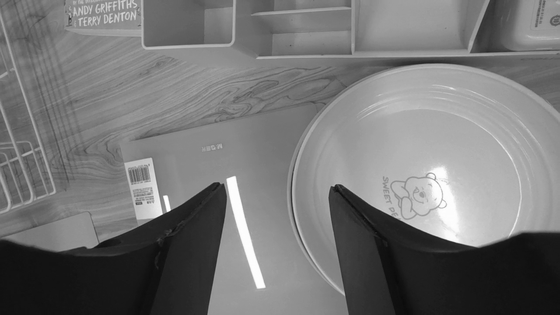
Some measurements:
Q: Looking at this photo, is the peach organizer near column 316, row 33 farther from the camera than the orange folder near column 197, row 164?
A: no
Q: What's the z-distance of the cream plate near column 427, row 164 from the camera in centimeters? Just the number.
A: 22.8
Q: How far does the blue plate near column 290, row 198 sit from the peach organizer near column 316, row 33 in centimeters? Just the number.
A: 15.1
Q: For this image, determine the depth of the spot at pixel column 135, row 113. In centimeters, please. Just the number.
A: 34.6
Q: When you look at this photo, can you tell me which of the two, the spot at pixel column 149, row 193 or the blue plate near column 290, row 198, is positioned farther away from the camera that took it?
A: spot at pixel column 149, row 193
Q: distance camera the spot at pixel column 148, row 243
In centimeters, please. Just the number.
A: 7.3
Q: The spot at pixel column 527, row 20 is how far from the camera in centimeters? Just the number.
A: 16.7
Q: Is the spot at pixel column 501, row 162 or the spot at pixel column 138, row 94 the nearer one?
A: spot at pixel column 501, row 162
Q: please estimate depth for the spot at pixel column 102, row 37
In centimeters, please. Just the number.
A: 35.1
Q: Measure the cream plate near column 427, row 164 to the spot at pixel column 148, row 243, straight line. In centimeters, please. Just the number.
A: 22.0
